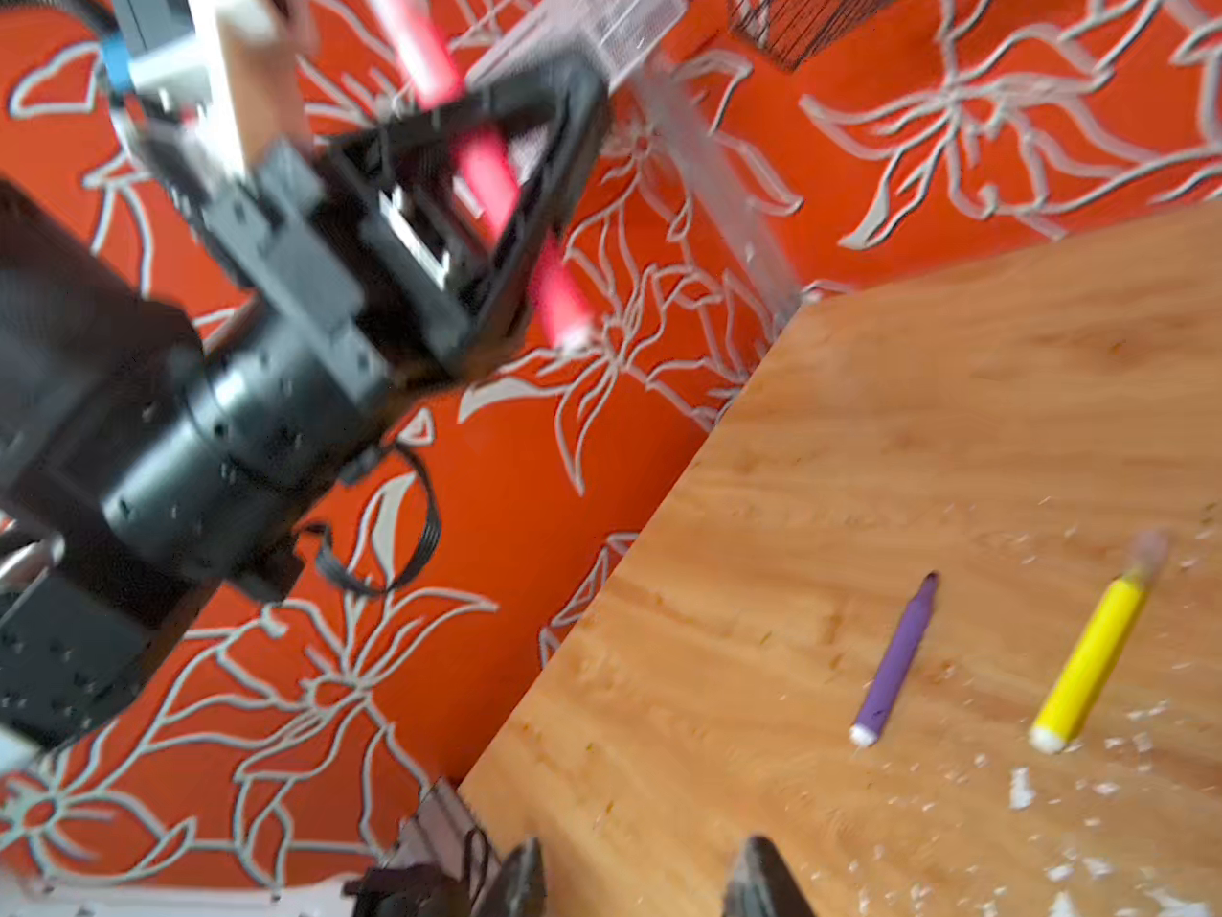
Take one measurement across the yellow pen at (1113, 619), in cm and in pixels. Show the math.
Real size ≈ 13.8 cm
Opposite edges: (1043, 751), (1161, 530)
Size in the image = √((1161 - 1043)² + (751 - 530)²) = 251 px
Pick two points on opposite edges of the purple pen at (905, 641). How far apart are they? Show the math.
Real size ≈ 12.3 cm
Opposite edges: (859, 745), (936, 574)
Size in the image = √((936 - 859)² + (745 - 574)²) = 188 px
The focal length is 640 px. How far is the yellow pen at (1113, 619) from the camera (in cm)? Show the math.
Depth = focal length · real size / size in the image = 640 · 13.8 / 251 = 35.2 cm
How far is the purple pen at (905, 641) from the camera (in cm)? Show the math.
Depth = focal length · real size / size in the image = 640 · 12.3 / 188 = 41.9 cm
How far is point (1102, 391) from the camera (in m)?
0.460
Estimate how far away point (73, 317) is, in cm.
20.0
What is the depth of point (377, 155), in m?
0.181
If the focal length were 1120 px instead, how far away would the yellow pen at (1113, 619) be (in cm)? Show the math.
Depth = focal length · real size / size in the image = 1120 · 13.8 / 251 = 61.6 cm
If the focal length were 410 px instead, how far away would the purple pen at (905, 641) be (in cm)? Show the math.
Depth = focal length · real size / size in the image = 410 · 12.3 / 188 = 26.8 cm
